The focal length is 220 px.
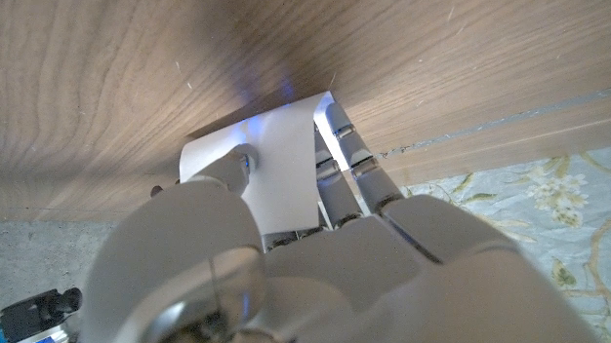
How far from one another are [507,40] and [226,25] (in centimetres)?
15.7

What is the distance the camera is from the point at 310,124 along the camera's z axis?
12.8 centimetres

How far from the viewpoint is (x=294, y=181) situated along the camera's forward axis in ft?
0.377

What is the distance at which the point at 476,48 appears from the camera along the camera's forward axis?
0.444 ft

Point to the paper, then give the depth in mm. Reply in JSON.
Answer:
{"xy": [280, 163], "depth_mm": 125}

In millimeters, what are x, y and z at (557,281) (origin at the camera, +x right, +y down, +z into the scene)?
(416, 167, 369)

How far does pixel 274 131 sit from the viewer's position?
5.37 inches

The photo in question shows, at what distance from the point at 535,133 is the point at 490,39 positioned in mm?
230

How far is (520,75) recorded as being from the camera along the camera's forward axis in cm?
16.4

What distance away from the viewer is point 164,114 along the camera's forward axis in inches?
6.55

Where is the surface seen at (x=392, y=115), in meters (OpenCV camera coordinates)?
(0.079, -0.047, 0.201)

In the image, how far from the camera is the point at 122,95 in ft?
0.469

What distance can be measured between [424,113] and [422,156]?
13.5 centimetres

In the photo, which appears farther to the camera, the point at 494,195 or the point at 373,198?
the point at 494,195

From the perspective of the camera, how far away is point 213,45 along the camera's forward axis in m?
0.115

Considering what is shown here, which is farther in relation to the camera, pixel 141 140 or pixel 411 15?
pixel 141 140

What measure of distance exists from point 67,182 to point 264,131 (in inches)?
13.33

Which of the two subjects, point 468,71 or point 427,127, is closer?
point 468,71
